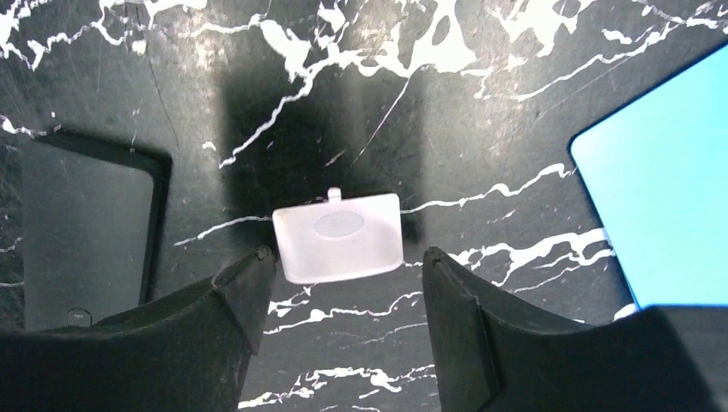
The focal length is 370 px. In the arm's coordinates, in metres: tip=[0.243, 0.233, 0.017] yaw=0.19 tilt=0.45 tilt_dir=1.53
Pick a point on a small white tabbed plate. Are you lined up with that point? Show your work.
Small white tabbed plate: at (337, 235)
Where the gripper would land: (345, 253)
Offset right in the picture ≈ -0.002 m
Offset up in the picture ≈ 0.009 m
Picture right, in the arm's axes = (cos(yaw), sin(yaw)) = (cos(0.19), sin(0.19)) = (0.982, 0.189)
Picture up, in the arm's axes = (-sin(yaw), cos(yaw)) = (-0.189, 0.982)
Move = offset right × picture right + offset up × picture up = -0.002 × (0.982, 0.189) + 0.009 × (-0.189, 0.982) = (-0.004, 0.008) m
Goal = tip + move = (0.243, 0.233) + (-0.004, 0.008) = (0.239, 0.241) m
Length of the move = √((-0.004)² + 0.008²) = 0.009 m
Lined up (within 0.02 m)? 0.009 < 0.02, so yes
